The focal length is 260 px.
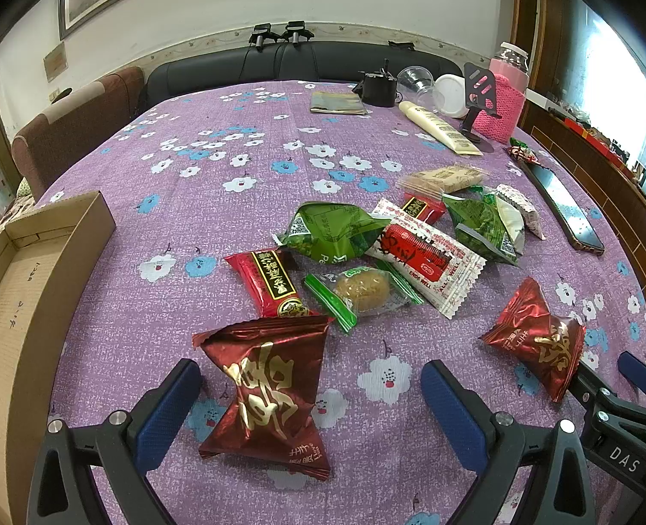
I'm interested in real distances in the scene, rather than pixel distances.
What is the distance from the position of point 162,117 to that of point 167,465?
526 mm

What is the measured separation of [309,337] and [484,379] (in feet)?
0.30

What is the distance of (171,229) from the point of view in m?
0.16

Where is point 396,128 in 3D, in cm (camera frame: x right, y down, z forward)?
(9.6, -17.5, 30.2)

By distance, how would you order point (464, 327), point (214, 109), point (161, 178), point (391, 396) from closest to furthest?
point (391, 396), point (464, 327), point (161, 178), point (214, 109)

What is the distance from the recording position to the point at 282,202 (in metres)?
0.18

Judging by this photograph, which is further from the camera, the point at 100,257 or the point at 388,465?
the point at 100,257

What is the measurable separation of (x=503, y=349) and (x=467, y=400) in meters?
0.05

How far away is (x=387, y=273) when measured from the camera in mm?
135

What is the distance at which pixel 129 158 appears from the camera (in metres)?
0.25

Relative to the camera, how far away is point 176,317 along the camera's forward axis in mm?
120

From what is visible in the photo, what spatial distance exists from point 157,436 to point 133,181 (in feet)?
0.83

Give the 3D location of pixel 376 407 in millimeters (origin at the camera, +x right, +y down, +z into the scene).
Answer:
(23, 60, 97)

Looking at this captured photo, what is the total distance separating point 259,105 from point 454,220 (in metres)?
0.36

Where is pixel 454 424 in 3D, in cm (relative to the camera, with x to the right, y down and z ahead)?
(4.7, 5.5, 7.1)

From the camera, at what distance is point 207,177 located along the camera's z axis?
206mm

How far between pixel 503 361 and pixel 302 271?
0.399 feet

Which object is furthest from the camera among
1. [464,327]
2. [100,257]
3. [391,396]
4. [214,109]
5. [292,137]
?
[214,109]

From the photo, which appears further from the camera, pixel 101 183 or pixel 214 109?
pixel 214 109

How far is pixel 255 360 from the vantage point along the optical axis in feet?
0.26

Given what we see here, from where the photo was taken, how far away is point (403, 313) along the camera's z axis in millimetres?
129

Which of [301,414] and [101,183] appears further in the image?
[101,183]

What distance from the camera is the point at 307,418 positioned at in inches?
3.18
